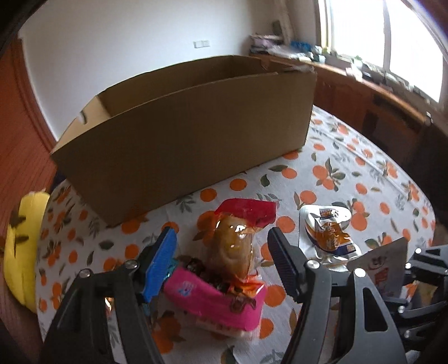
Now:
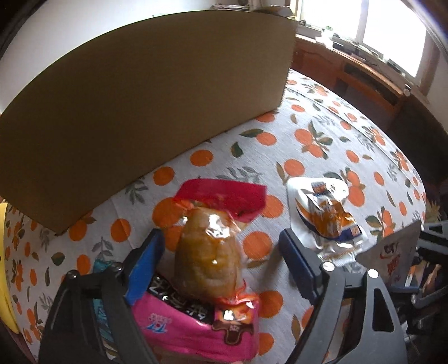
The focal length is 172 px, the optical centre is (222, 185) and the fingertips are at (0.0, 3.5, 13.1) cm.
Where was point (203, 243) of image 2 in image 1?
[227, 233]
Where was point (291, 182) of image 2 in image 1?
[304, 208]
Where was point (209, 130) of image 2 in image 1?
[245, 164]
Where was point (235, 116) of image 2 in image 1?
[266, 153]
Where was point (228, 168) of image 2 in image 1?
[257, 193]
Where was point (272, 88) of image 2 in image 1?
[296, 131]
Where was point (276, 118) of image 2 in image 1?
[299, 156]
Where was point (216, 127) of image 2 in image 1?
[250, 162]
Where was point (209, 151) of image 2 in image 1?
[244, 180]
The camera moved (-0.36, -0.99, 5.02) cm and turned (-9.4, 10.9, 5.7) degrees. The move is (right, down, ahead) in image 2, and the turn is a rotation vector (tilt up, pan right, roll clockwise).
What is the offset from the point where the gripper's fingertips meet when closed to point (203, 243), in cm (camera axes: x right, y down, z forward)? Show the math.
Same point in image 1: (227, 233)
Lens distortion: small
Without the rotation = (227, 233) rotated by (9.4, -10.9, -5.7) degrees = (198, 205)
Parallax in y = 205 - 243 = -38 px
Pixels from centre = 205 - 185 = 20 px
Depth = (focal length * move down - pixels from centre * move ahead) / parallax = (172 * (-0.99) - 20 * 5.02) / (-38) = (-170.28 - 100.4) / (-38) = -270.68 / (-38) = 7.1 cm
Right of the camera = (x - centre x) * depth / focal length = (203 - 222) * 7.1 / 172 = -0.8 cm
Down from the camera = (y - centre y) * depth / focal length = (243 - 185) * 7.1 / 172 = 2.4 cm
Offset = (right, down, depth) - fingertips = (-0.8, 2.4, 7.1) - (0.0, 3.5, 13.1) = (-0.8, -1.1, -6.0) cm
Between the fingers? no
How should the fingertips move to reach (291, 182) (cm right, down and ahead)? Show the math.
Same point in image 1: (304, 208)
Lens distortion: too large to triangulate
Depth ≈ 14.4 cm
Right of the camera ≈ 6.1 cm
Down from the camera ≈ -0.3 cm
Offset = (right, down, depth) - fingertips = (6.1, -0.3, 14.4) - (0.0, 3.5, 13.1) = (6.1, -3.8, 1.3) cm
Between the fingers? no
